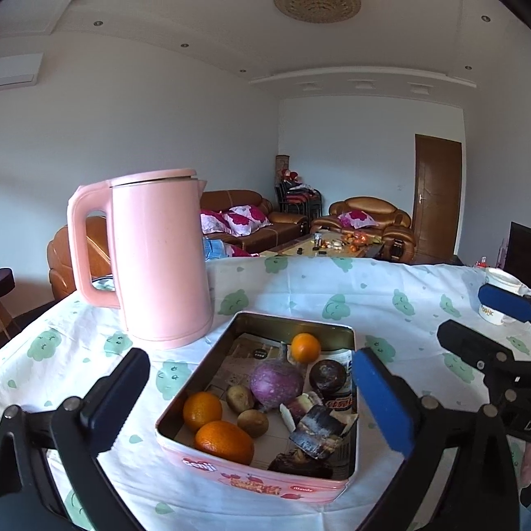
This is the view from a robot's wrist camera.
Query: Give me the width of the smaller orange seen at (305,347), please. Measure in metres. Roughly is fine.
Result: About 0.04 metres.
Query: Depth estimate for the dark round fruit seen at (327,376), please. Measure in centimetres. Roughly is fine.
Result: About 23 centimetres.
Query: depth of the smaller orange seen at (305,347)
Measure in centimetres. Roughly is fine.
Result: About 28 centimetres.
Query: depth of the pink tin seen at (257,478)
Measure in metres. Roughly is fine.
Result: About 0.13 metres.
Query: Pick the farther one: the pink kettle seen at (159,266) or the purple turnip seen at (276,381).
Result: The pink kettle.
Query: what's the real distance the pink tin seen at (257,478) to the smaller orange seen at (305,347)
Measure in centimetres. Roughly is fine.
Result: About 17 centimetres.
